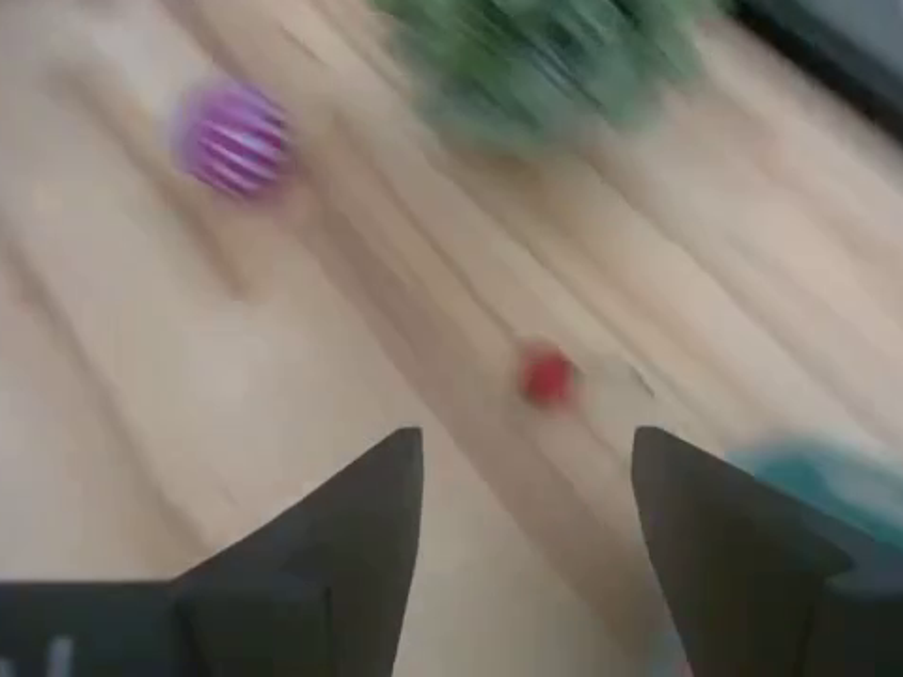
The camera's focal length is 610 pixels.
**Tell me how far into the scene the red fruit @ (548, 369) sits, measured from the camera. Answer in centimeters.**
Maybe 27.7 centimeters.

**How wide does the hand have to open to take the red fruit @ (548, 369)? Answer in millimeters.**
Just about 24 millimeters.

